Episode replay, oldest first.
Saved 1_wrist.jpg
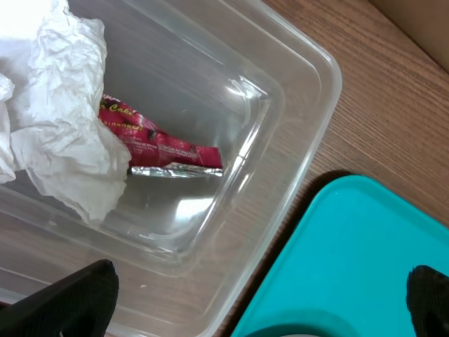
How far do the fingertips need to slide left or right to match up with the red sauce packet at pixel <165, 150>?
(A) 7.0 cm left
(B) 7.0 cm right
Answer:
A
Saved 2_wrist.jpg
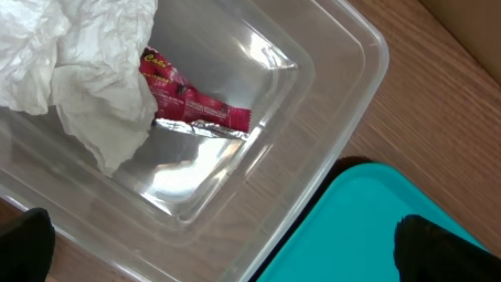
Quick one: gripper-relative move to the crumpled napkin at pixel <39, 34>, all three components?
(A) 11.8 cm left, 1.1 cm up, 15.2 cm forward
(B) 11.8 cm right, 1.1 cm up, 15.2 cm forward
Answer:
A
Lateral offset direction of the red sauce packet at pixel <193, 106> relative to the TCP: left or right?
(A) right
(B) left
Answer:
B
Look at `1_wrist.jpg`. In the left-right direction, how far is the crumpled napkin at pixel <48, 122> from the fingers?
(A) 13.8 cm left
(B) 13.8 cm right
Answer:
A
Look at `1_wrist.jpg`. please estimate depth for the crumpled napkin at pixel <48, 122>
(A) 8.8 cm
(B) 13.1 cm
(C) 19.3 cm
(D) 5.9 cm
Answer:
C
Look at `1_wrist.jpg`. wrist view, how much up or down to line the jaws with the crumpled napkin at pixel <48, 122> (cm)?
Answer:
1.5 cm up
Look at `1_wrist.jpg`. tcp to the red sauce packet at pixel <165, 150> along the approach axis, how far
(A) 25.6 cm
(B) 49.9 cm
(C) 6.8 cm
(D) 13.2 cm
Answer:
D
